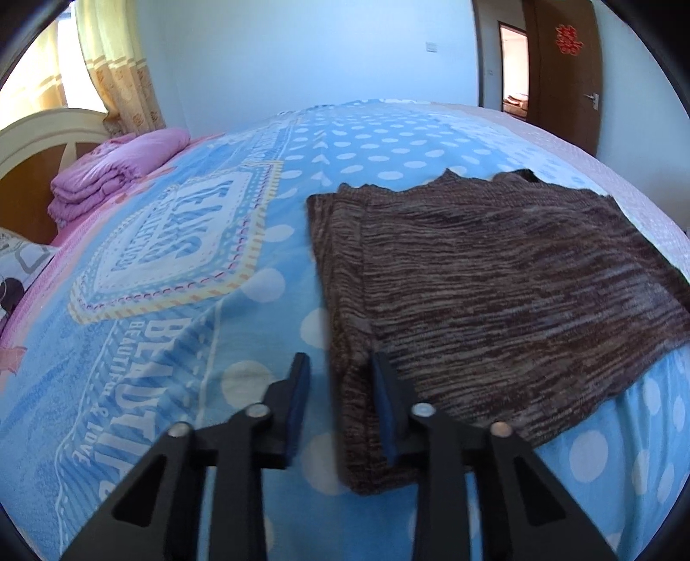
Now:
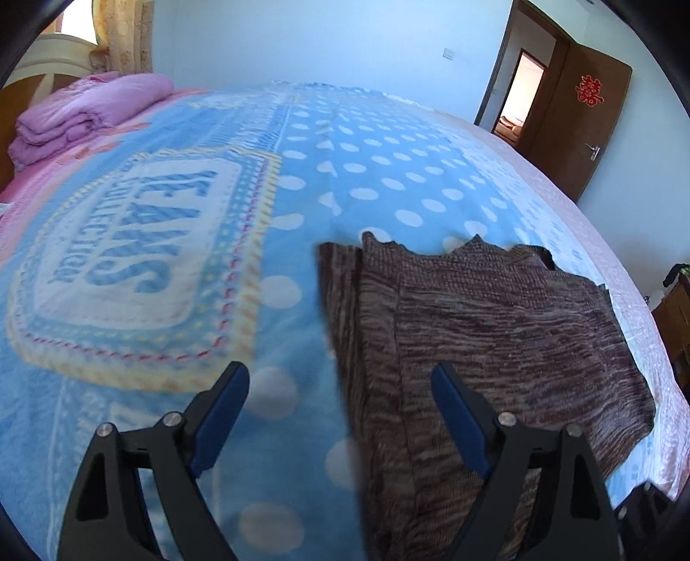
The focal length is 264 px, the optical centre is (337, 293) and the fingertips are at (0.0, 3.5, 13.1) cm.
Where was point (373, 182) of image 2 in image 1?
[361, 160]
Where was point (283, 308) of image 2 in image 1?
[280, 241]
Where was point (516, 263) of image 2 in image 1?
[491, 182]
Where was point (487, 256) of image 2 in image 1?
[460, 181]
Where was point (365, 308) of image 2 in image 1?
[334, 218]
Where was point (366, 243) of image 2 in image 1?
[340, 188]
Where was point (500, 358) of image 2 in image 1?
[474, 239]
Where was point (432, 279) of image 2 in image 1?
[400, 199]
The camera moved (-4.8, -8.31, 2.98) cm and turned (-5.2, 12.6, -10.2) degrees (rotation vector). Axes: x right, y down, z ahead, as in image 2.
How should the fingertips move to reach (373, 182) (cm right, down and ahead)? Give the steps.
In image 1: (361, 160)
Lens distortion: too large to triangulate
Depth by eye ≈ 29.6 cm
Right of the camera ≈ 4.4 cm
Down from the camera ≈ -13.4 cm
From the fingertips = (right, down, depth) - fingertips = (4.4, -13.4, 29.6) - (0.0, 3.5, 13.1) = (4.4, -16.9, 16.5) cm
Between the fingers? no
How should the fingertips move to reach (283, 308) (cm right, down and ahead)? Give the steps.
In image 1: (280, 241)
Lens distortion: small
Corrected for the turn = (280, 241) rotated by (5.2, -12.6, 10.2) degrees = (227, 195)
Shift in y = 195 - 308 = -113 px
Pixels from centre = 195 - 293 = -98 px
Depth = (focal length · move down - pixels from centre · move ahead) / shift = (264 · (-8.31) - (-98) · 2.98) / (-113) = (-2193.84 - (-292.04)) / (-113) = -1901.8 / (-113) = 16.8 cm
Right of the camera = (x - centre x) · depth / focal length = (283 - 337) · 16.8 / 264 = -3.4 cm
Down from the camera = (y - centre y) · depth / focal length = (308 - 293) · 16.8 / 264 = 1.0 cm
From the fingertips = (right, down, depth) - fingertips = (-3.4, 1.0, 16.8) - (0.0, 3.5, 13.1) = (-3.4, -2.5, 3.7) cm
Between the fingers? no
